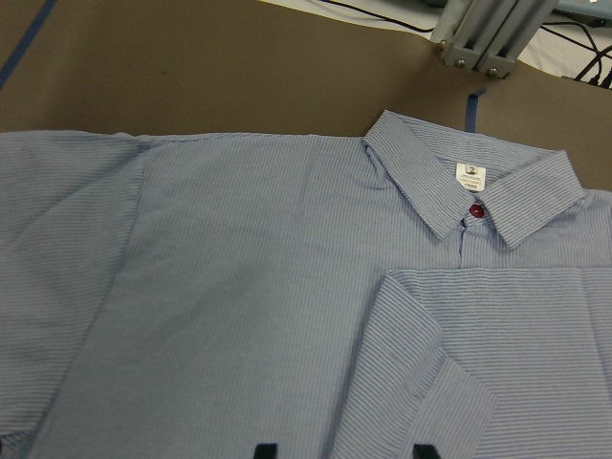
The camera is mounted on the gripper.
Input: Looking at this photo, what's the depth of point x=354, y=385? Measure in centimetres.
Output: 29.2
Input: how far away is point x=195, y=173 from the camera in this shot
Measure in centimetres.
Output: 34.2
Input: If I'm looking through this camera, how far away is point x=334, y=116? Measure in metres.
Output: 0.389
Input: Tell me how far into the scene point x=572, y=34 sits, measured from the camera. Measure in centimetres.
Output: 59.3
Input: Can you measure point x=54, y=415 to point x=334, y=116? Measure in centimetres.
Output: 30.0
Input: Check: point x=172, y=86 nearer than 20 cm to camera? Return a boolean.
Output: False
